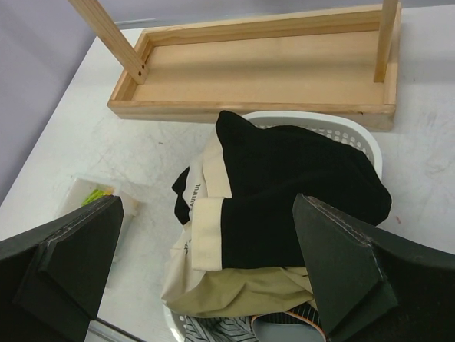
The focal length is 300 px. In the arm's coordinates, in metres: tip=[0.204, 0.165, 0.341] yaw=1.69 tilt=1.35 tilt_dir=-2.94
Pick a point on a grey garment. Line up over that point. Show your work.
Grey garment: at (203, 331)
Going straight down, the gripper lands at: (271, 258)
Offset right in the picture ≈ -0.093 m
Offset up in the picture ≈ -0.071 m
Picture right, in the arm's axes = (cos(yaw), sin(yaw)) = (cos(1.69), sin(1.69)) = (-0.119, 0.993)
Picture up, in the arm's axes = (-sin(yaw), cos(yaw)) = (-0.993, -0.119)
Move = offset right · picture right + offset up · picture up = -0.093 · (-0.119, 0.993) + (-0.071) · (-0.993, -0.119) = (0.082, -0.084) m
Goal = tip + move = (0.204, 0.165) + (0.082, -0.084) = (0.286, 0.081) m
Distance to move = √(0.082² + (-0.084)²) = 0.117 m
Already lined up (within 0.02 m)? 0.117 ≥ 0.02, so no
